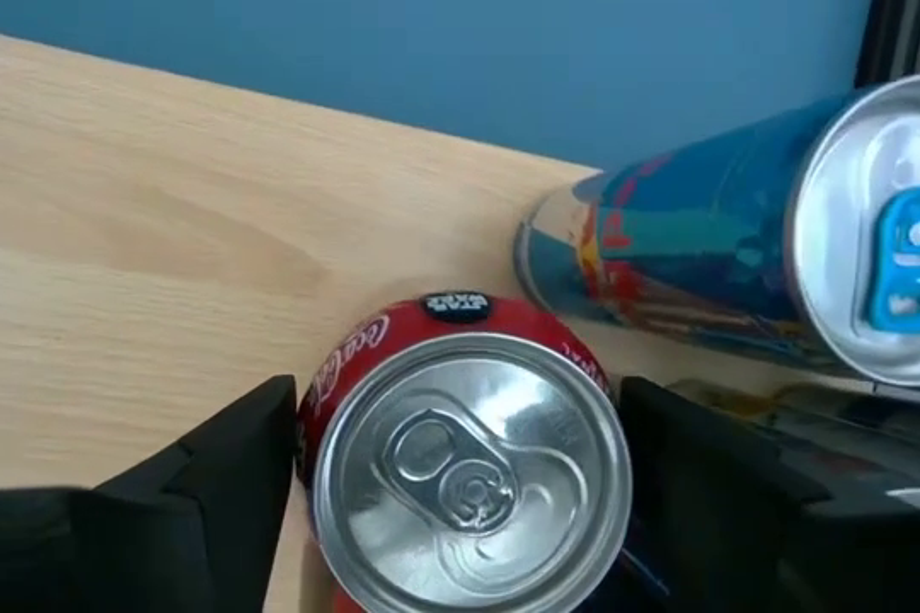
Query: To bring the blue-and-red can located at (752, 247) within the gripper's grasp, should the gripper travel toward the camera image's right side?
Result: Yes.
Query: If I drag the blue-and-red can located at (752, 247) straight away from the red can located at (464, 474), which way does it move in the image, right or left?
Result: Right.
